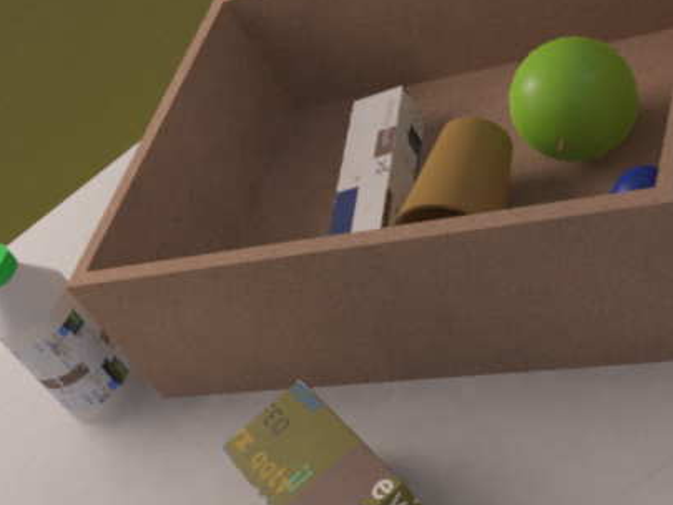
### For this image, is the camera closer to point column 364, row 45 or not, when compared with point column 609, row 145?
no

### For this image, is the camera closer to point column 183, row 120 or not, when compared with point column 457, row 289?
no

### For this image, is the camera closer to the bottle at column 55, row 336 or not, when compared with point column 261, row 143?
yes

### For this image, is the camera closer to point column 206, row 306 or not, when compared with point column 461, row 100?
yes

